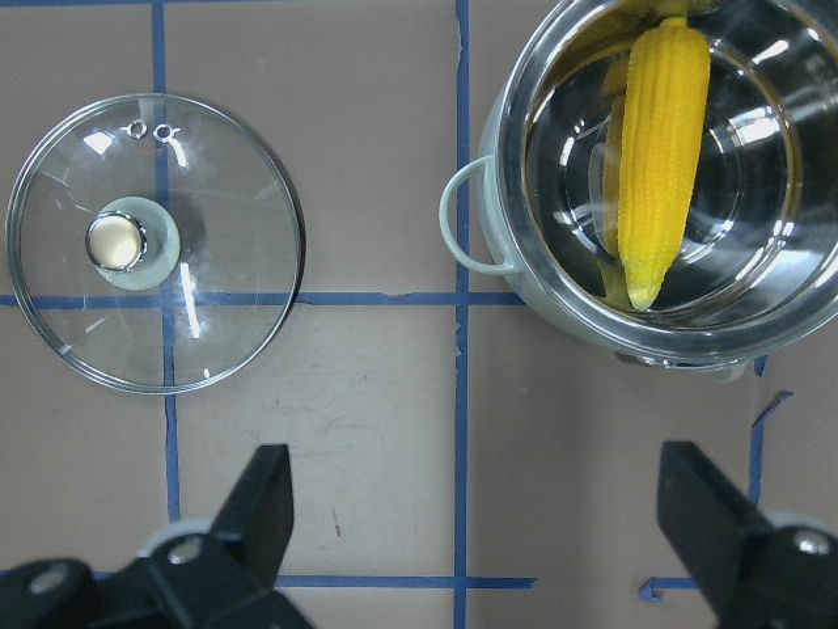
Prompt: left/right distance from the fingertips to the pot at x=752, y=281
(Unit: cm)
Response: Right 19.8 centimeters

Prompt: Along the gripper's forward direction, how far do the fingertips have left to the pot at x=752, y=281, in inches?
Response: 10.3 inches

